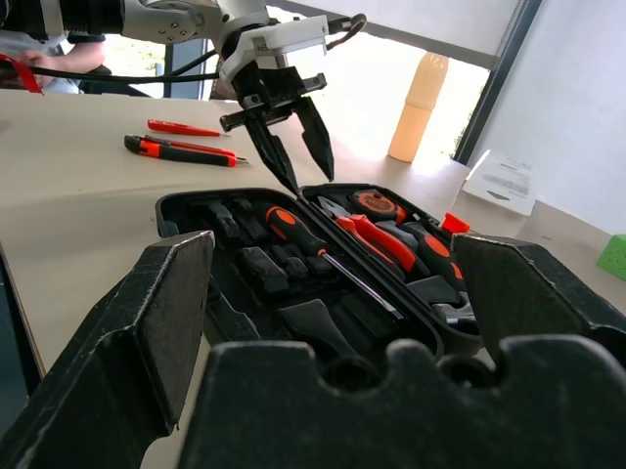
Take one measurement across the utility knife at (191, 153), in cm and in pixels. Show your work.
Real size ≈ 13.9 cm
Endpoints: (124, 142), (240, 162)
Size in the image = √((240 - 124)² + (162 - 142)²) = 118 px
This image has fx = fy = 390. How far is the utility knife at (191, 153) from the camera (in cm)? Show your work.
Distance = focal length × real size / size in the image = 390 × 13.9 / 118 = 45.9 cm
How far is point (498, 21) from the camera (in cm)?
80.9
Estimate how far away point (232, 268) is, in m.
0.294
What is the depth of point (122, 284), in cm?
6.6
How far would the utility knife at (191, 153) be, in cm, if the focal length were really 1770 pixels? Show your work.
Distance = focal length × real size / size in the image = 1770 × 13.9 / 118 = 208.5 cm
